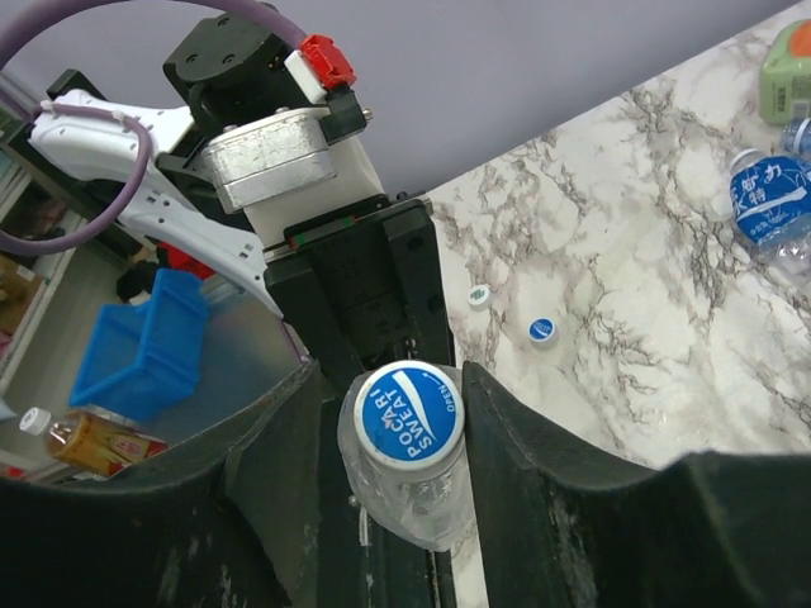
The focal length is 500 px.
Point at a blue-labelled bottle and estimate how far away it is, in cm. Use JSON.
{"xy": [769, 189], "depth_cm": 43.7}
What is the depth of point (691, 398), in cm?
41.8
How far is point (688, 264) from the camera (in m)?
0.484
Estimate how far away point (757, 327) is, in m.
0.421
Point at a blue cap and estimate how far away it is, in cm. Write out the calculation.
Pixel: (409, 412)
Endpoints: (408, 361), (408, 470)
Apparent size = 470 - 361 = 109 px
Physical size: about 2.7 cm
Depth = focal length * physical size / apparent size = 500 * 2.7 / 109 = 12.4 cm
